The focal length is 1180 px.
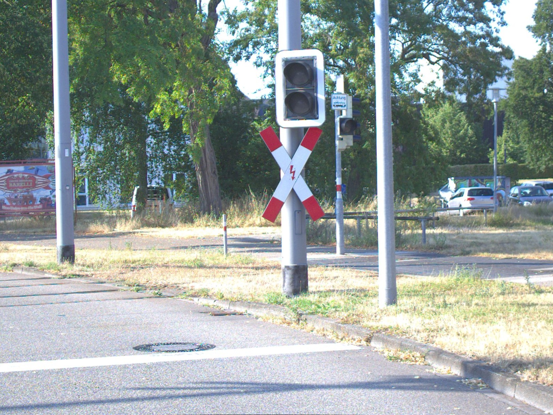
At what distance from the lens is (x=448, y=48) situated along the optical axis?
46.5m

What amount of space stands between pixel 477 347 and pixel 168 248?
1990cm

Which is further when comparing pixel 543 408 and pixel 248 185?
pixel 248 185

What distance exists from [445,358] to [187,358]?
2.36 m

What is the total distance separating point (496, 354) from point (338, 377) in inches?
52.6

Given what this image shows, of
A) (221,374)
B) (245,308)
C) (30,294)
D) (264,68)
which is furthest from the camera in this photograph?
(264,68)

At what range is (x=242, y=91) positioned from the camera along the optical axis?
4103cm

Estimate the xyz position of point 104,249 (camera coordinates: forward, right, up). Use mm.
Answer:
(29008, -4210, -1022)

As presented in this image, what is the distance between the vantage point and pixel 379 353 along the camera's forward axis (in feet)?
36.0

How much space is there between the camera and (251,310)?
48.0ft

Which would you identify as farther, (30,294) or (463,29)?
(463,29)

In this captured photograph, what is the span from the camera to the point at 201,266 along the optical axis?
2284cm

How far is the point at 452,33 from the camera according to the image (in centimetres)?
4322

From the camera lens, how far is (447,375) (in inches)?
376

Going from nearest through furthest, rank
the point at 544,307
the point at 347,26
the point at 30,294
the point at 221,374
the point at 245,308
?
1. the point at 221,374
2. the point at 544,307
3. the point at 245,308
4. the point at 30,294
5. the point at 347,26

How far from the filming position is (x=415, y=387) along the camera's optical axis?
29.5 feet

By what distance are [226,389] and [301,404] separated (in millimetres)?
771

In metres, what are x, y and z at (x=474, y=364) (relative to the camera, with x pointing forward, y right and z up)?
(9.50, 1.59, -1.25)

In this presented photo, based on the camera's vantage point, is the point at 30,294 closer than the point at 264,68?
Yes

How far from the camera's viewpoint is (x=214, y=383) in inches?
362

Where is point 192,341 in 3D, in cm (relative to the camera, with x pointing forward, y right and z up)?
(1194, -84, -134)

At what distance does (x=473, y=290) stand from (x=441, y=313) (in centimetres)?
385

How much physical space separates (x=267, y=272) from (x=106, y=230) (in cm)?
1479
